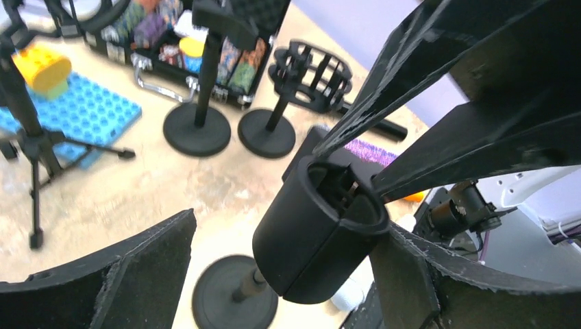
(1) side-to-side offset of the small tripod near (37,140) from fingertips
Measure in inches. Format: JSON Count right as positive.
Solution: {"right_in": -10}
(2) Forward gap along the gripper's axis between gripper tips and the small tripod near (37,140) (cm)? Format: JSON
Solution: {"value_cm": 14}
